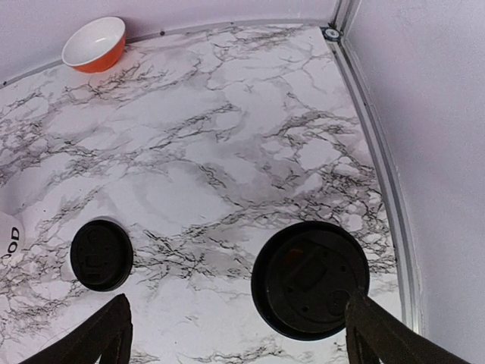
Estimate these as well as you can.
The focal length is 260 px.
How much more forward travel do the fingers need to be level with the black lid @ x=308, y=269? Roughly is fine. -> 6 centimetres
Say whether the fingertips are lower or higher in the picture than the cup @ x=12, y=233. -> lower
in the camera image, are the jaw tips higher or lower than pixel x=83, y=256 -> lower
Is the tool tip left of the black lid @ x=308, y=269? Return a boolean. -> true
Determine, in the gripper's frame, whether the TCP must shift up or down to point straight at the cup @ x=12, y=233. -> down
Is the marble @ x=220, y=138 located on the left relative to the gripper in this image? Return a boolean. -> true
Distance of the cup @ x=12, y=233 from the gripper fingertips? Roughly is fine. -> 36 centimetres
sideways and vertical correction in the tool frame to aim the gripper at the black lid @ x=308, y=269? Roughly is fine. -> right by 5 centimetres, then down by 4 centimetres
